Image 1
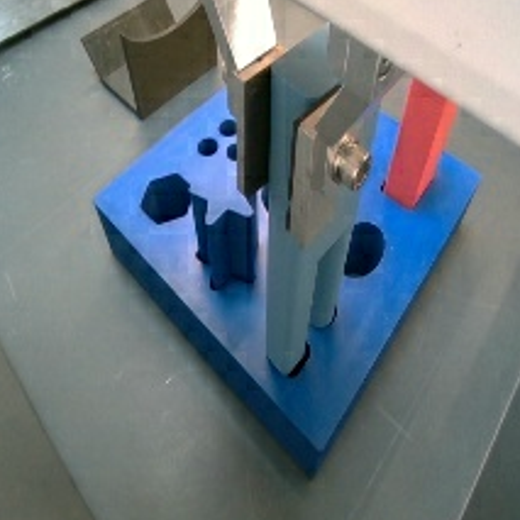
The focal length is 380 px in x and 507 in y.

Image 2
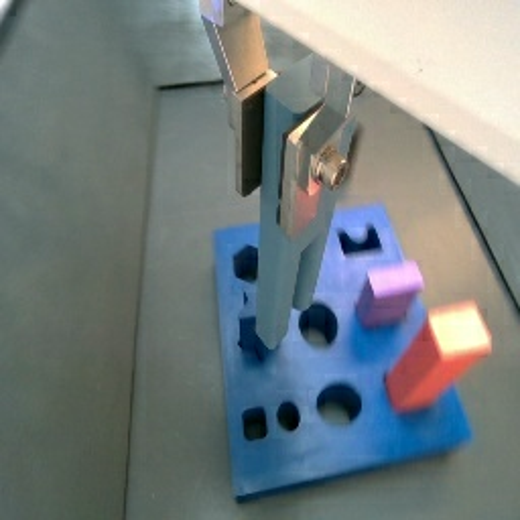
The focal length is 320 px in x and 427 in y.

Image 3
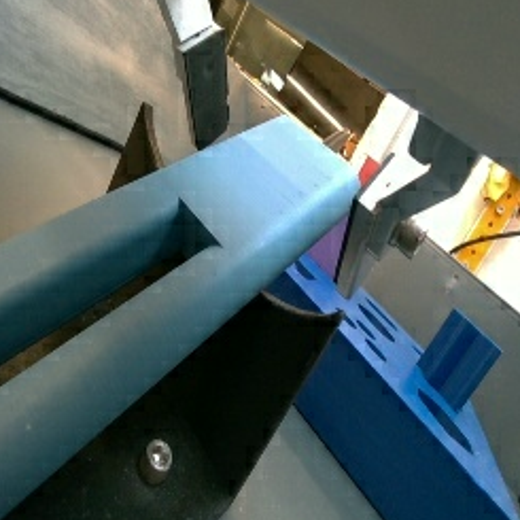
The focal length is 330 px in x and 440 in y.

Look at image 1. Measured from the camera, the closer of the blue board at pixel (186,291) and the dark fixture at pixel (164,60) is the blue board.
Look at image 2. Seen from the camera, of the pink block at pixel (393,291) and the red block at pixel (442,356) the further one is the pink block.
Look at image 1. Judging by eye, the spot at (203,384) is 29 cm from the camera.
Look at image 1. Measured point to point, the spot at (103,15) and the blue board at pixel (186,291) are 43 cm apart.
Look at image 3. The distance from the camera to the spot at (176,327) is 9 cm.
